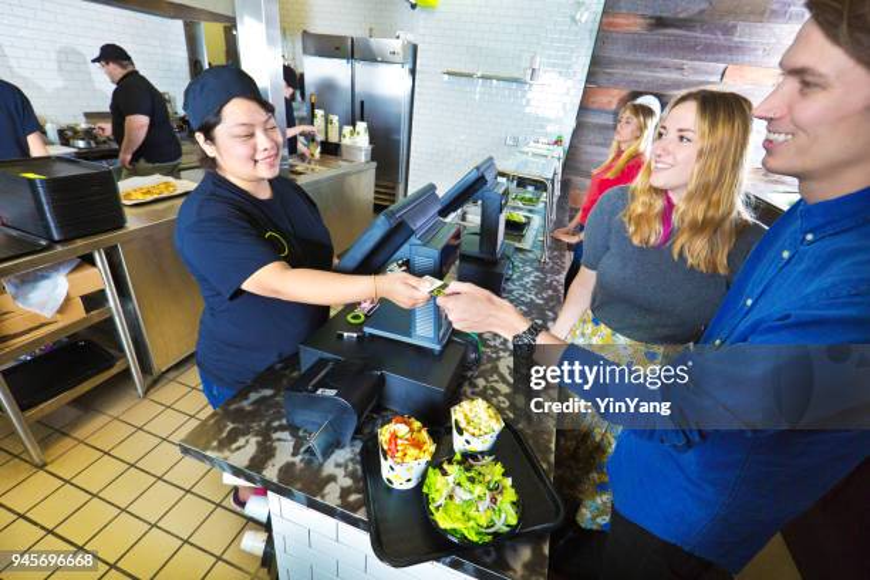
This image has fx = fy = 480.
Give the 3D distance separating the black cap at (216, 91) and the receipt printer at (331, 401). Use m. About 0.757 m.
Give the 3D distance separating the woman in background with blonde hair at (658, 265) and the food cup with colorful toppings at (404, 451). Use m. About 0.767 m.
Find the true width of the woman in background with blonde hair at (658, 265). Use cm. About 36.8 cm.
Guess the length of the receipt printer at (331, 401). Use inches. About 7.8 in.
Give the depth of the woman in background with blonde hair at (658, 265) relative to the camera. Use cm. About 116.9 cm.
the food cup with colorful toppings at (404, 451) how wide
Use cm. About 8.9 cm.
